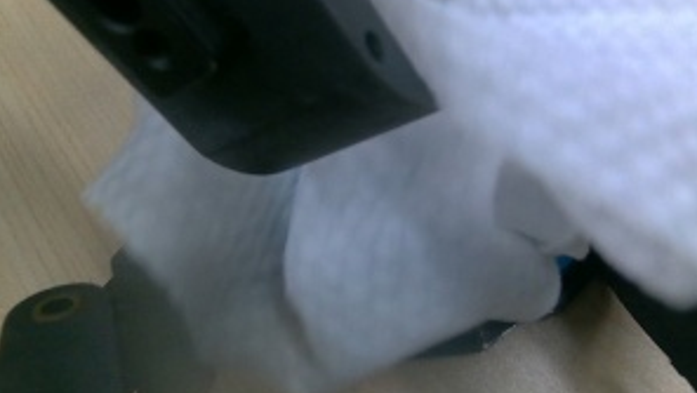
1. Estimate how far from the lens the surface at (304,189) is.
Approximately 7.0cm.
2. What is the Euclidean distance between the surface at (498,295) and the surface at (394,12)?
Approximately 4.3cm.
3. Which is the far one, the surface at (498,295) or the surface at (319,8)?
The surface at (498,295).
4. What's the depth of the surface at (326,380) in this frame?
Approximately 8.1cm.
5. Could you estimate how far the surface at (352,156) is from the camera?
Approximately 6.8cm.
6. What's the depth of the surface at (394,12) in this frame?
Approximately 7.3cm.
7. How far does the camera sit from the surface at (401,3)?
Approximately 7.3cm.
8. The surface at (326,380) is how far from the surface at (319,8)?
Approximately 6.0cm.
